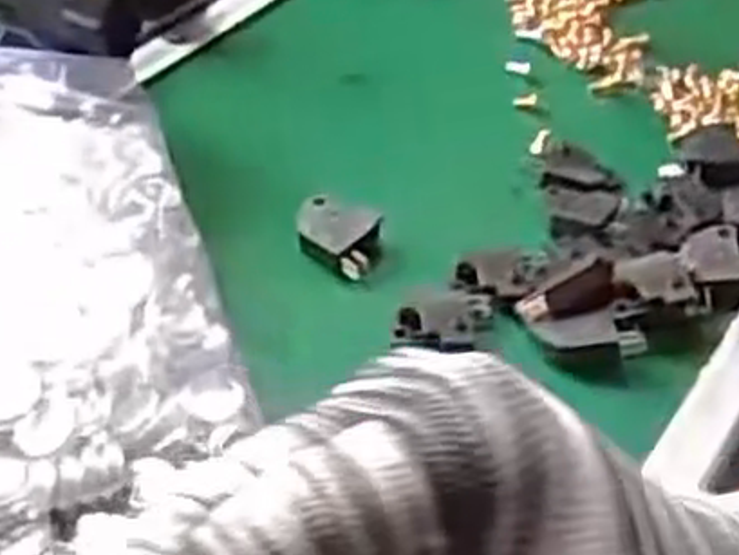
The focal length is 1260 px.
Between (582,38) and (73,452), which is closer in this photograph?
(73,452)

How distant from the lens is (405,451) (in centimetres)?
19.3

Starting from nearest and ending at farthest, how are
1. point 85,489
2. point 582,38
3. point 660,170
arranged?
point 85,489, point 660,170, point 582,38

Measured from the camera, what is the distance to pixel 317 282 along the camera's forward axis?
0.450 metres

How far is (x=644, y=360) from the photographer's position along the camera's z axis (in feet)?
1.405

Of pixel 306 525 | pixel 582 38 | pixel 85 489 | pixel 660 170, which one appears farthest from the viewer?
pixel 582 38

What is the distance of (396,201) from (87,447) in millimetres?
164

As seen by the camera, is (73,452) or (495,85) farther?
(495,85)

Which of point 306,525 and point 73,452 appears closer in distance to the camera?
point 306,525

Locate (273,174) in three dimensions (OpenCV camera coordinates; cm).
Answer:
(-3.7, -4.0, 48.5)

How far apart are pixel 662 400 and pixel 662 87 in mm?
176

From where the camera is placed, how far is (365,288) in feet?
1.464

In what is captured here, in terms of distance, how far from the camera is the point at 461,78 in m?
0.542

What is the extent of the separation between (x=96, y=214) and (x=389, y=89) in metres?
0.166

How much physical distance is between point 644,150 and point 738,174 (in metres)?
0.038

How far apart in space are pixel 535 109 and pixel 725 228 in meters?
0.099

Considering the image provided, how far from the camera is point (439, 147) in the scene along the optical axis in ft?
1.671

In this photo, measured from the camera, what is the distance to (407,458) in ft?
0.628

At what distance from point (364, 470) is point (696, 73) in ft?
1.347

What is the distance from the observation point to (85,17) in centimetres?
44.5

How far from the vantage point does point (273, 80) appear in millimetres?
520

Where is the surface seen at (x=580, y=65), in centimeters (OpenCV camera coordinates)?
(9.4, -9.4, 56.0)

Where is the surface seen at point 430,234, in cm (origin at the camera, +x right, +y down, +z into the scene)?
(2.2, -1.6, 46.6)
